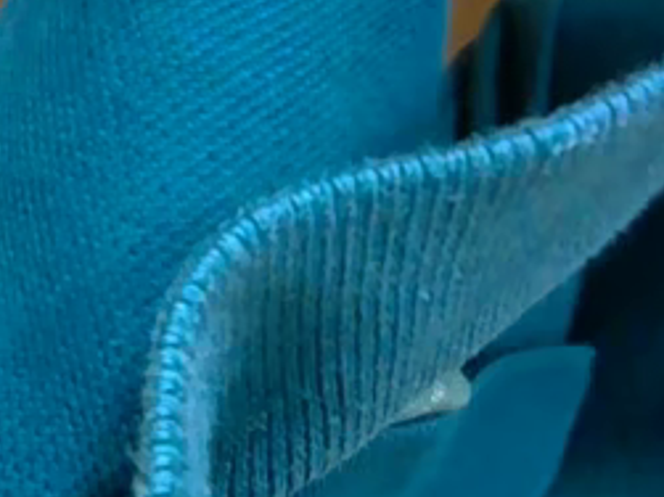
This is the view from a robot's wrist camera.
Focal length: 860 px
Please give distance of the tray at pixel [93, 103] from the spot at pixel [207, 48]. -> not in the image
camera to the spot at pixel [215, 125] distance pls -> 0.089 meters
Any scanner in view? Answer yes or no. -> no
